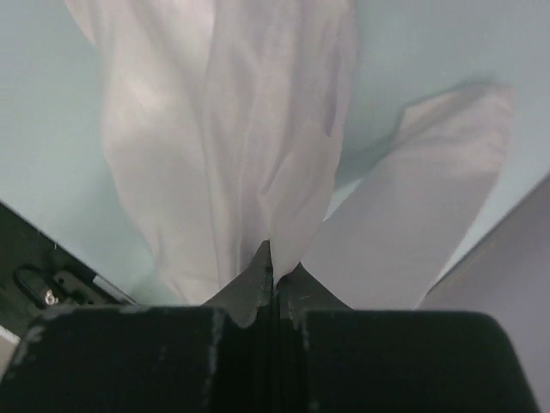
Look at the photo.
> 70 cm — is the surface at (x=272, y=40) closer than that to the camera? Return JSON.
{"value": true}
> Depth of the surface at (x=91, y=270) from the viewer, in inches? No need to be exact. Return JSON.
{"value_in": 15}
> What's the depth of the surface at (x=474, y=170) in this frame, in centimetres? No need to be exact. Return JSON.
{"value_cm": 41}
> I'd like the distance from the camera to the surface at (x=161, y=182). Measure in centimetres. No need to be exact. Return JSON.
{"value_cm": 37}
